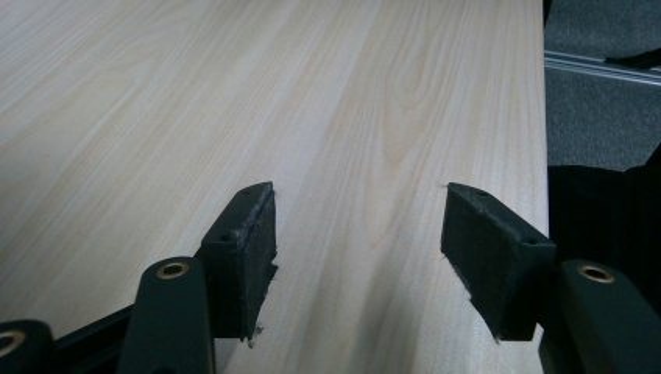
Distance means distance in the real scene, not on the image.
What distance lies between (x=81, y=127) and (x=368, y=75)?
0.162 meters

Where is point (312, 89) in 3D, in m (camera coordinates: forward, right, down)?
(0.193, -0.010, -0.056)

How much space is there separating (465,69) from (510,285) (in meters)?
0.161

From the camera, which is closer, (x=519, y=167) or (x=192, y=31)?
(x=519, y=167)

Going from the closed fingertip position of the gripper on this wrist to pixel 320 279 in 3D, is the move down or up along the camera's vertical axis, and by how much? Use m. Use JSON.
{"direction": "down", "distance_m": 0.029}

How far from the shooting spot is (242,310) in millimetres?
74

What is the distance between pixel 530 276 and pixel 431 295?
0.209ft

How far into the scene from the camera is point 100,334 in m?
0.061

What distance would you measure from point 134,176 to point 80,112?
6.5cm

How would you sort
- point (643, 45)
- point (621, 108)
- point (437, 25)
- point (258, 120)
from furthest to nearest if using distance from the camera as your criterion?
point (643, 45), point (621, 108), point (437, 25), point (258, 120)

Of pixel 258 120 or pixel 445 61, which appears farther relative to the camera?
pixel 445 61

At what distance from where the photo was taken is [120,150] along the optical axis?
0.174 meters

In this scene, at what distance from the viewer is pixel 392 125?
176 mm

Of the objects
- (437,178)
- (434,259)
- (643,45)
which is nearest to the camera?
(434,259)

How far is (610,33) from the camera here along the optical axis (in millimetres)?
1260

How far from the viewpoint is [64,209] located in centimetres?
15.6

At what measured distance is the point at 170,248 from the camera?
0.469ft

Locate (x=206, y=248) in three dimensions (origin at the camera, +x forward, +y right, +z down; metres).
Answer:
(0.070, -0.026, 0.013)

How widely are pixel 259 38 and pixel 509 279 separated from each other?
0.209 m

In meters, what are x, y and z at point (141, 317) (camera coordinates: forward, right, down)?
(0.055, -0.031, 0.021)

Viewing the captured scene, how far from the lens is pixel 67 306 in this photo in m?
0.131

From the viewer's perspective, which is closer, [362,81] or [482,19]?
[362,81]

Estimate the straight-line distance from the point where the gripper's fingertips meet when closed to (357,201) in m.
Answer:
0.038

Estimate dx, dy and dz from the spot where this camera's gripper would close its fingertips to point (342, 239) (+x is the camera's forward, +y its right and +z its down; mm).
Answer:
(29, -5, 14)

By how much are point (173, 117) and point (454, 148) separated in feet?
0.490

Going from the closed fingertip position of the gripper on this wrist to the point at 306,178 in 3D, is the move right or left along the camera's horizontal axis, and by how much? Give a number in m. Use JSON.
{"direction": "left", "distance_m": 0.021}

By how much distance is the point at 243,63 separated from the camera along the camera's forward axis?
20.8 cm
